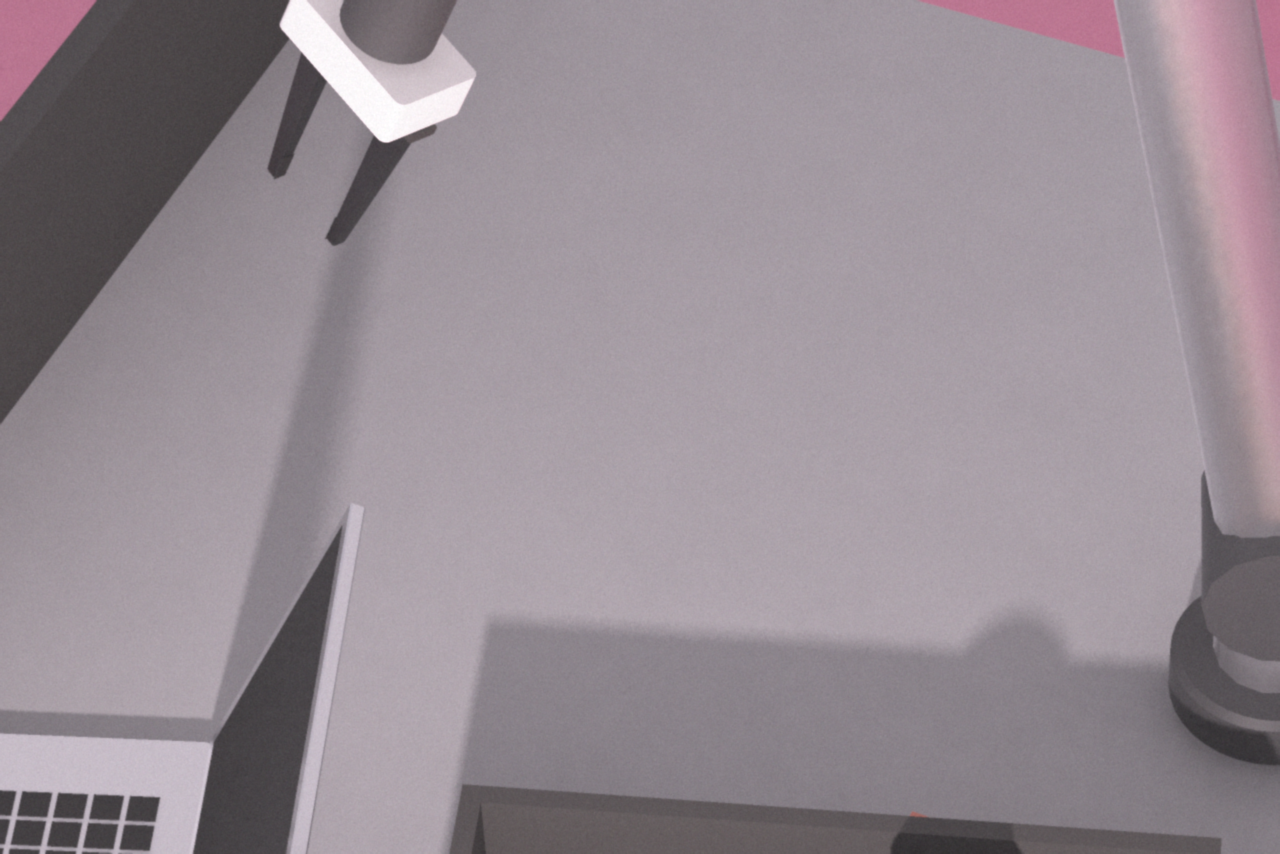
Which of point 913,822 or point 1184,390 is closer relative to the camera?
point 913,822

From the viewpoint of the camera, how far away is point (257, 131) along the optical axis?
9.568 ft

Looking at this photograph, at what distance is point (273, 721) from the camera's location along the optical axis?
2429mm

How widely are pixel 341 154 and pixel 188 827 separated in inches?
20.41

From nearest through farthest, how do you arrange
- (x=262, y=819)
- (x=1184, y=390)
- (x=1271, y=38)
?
(x=262, y=819), (x=1184, y=390), (x=1271, y=38)

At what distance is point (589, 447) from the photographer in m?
2.73

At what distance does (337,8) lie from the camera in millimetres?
2287

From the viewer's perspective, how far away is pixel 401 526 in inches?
106.06

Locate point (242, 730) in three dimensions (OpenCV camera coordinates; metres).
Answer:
(-0.203, 0.155, 2.500)

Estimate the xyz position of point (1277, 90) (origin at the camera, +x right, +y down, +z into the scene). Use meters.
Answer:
(0.556, -0.293, 4.277)

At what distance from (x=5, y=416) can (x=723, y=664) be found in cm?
44.8

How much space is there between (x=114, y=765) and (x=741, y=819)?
0.35 metres

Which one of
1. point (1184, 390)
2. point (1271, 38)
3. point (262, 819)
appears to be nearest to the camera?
point (262, 819)

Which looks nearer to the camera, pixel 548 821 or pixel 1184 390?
pixel 548 821

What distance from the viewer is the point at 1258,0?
435.8cm

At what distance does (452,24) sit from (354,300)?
0.784 ft

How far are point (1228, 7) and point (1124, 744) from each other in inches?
19.82

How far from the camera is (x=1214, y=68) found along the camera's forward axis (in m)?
2.23

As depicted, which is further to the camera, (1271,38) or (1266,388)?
(1271,38)

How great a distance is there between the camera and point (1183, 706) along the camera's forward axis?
2.56m

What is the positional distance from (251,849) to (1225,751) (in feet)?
1.73

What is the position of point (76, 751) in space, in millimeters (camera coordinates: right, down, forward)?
(-296, 171, 2578)

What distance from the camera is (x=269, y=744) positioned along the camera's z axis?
2.42m
